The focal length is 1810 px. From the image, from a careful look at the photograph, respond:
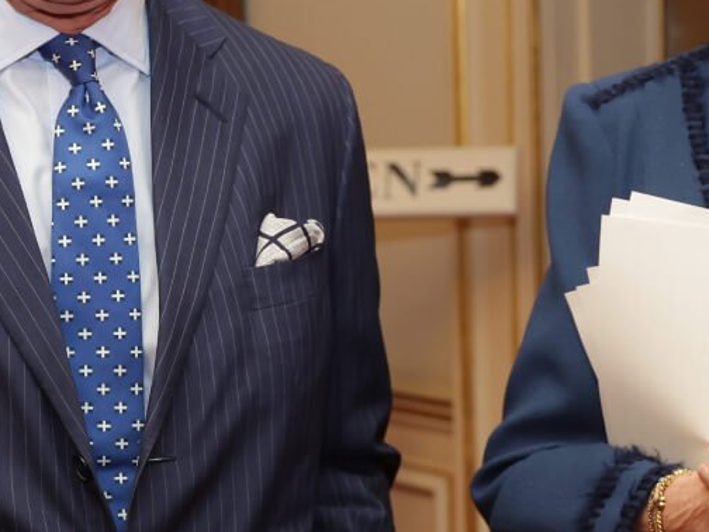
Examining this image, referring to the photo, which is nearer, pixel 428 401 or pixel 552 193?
pixel 552 193

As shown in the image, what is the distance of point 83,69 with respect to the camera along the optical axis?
1749mm

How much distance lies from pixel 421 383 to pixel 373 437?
168cm

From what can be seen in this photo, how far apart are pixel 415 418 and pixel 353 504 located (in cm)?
174

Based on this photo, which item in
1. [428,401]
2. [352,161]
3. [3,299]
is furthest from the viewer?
[428,401]

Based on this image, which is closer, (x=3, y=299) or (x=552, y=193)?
(x=3, y=299)

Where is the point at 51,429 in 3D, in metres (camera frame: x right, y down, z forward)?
(-0.27, 0.14, 1.63)

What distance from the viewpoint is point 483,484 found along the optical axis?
1962 millimetres

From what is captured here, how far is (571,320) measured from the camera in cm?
191

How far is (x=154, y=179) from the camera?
1732 mm

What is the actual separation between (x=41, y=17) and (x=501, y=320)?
5.95 feet

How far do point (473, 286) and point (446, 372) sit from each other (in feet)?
0.66

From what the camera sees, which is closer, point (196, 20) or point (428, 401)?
point (196, 20)

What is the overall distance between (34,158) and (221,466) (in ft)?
1.11

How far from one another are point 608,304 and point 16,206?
575 mm

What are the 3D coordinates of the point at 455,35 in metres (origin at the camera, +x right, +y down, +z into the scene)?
(0.19, -0.44, 3.43)

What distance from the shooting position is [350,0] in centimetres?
367

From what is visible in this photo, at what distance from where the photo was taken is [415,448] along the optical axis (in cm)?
368

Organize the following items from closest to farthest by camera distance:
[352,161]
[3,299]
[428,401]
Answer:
[3,299] → [352,161] → [428,401]

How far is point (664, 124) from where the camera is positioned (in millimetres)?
1940

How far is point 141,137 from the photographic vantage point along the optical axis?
70.2 inches

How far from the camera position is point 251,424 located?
5.73 feet

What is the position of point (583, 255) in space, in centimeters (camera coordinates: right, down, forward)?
(24, -1, 191)
